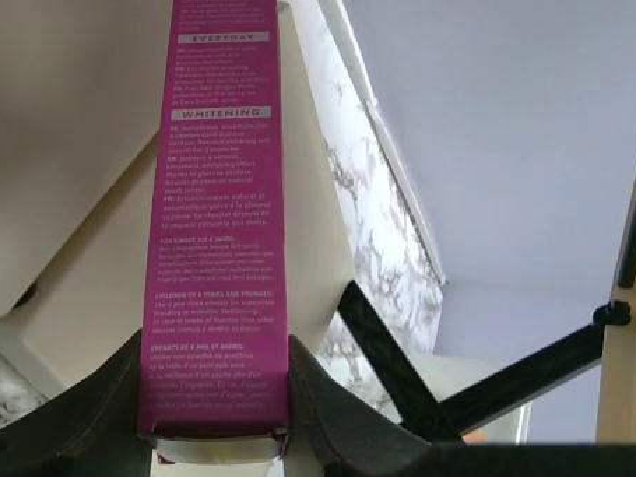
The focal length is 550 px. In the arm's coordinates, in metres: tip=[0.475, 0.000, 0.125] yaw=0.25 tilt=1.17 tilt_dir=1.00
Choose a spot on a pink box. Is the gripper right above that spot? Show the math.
Pink box: pixel (215, 318)
Going straight down, the gripper lands at: (31, 308)
Error right in the picture: about -0.023 m (measured parallel to the ground, though from here the point appears right of the landing spot)
Error up in the picture: about 0.014 m
Picture right, in the arm's axes = (cos(yaw), sin(yaw)) = (cos(0.25), sin(0.25)) = (0.969, 0.247)
Picture up, in the arm's axes = (-sin(yaw), cos(yaw)) = (-0.247, 0.969)
Move = error right * picture right + error up * picture up = -0.023 * (0.969, 0.247) + 0.014 * (-0.247, 0.969) = (-0.026, 0.008) m
Goal = tip + move = (0.475, 0.000) + (-0.026, 0.008) = (0.449, 0.008) m
Length of the move = sqrt((-0.026)^2 + 0.008^2) = 0.027 m
Lined up (within 0.02 m)? 0.027 >= 0.02, so no
